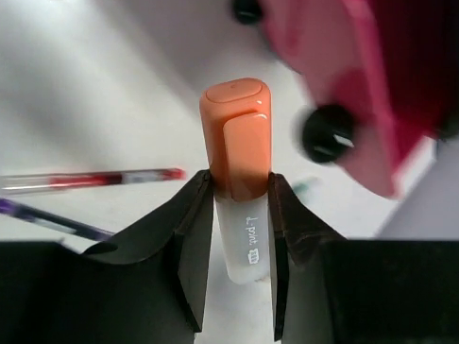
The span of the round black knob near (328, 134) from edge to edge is 2.4cm.
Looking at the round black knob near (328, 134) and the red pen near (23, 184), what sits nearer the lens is the round black knob.
